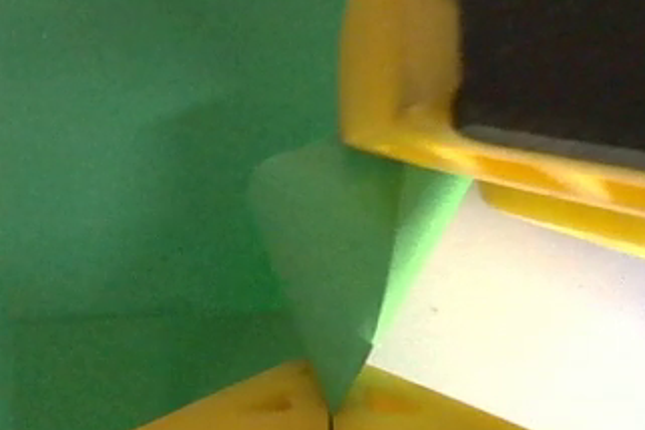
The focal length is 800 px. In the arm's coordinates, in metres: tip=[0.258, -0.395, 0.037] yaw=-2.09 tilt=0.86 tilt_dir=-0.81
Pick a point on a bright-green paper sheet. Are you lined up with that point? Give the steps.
Bright-green paper sheet: at (185, 240)
Spot straight below the gripper: (262, 405)
Gap right in the picture ≈ -0.013 m
Gap up in the picture ≈ 0.023 m
Picture right, in the arm's axes = (cos(yaw), sin(yaw)) = (cos(-2.09), sin(-2.09)) = (-0.496, -0.868)
Picture up, in the arm's axes = (-sin(yaw), cos(yaw)) = (0.868, -0.496)
Move = gap right * picture right + gap up * picture up = -0.013 * (-0.496, -0.868) + 0.023 * (0.868, -0.496) = (0.026, 0.000) m
New position = tip + move = (0.258, -0.395) + (0.026, 0.000) = (0.284, -0.395) m
Distance to move = sqrt(0.026^2 + 0.000^2) = 0.026 m
Lined up (within 0.02 m)? 0.026 >= 0.02, so no
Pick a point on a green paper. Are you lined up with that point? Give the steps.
Green paper: at (350, 222)
Spot straight below the gripper: (262, 405)
Gap right in the picture ≈ -0.002 m
Gap up in the picture ≈ 0.018 m
Picture right, in the arm's axes = (cos(yaw), sin(yaw)) = (cos(-2.09), sin(-2.09)) = (-0.496, -0.868)
Picture up, in the arm's axes = (-sin(yaw), cos(yaw)) = (0.868, -0.496)
Move = gap right * picture right + gap up * picture up = -0.002 * (-0.496, -0.868) + 0.018 * (0.868, -0.496) = (0.017, -0.007) m
New position = tip + move = (0.258, -0.395) + (0.017, -0.007) = (0.275, -0.402) m
Distance to move = sqrt(0.017^2 + (-0.007)^2) = 0.018 m
Lined up (within 0.02 m)? 0.018 < 0.02, so yes
